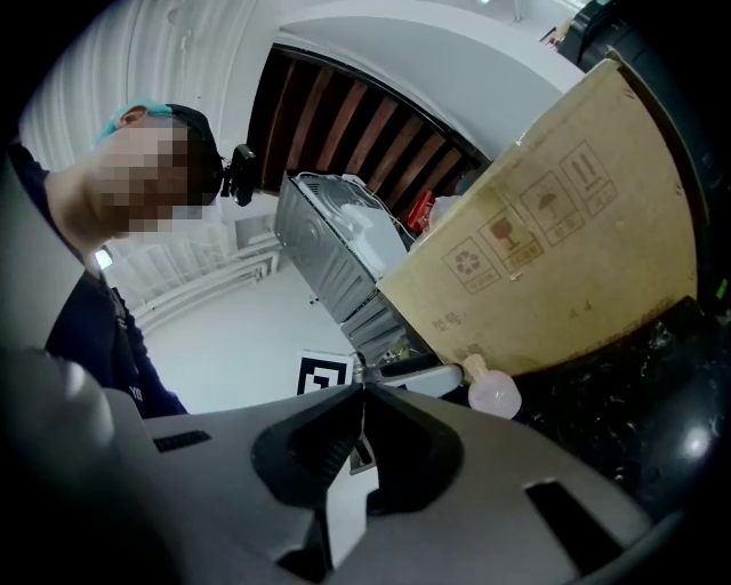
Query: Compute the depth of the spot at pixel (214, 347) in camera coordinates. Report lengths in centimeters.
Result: 168.3 cm.
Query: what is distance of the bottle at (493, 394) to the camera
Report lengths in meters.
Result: 0.189 m.
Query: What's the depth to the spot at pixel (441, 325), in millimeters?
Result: 286 mm.
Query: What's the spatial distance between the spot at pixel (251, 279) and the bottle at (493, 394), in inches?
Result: 108.4 in.
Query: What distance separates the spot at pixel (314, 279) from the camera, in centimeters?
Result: 102.1 cm.
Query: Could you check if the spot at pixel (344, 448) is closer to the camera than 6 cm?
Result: Nope.
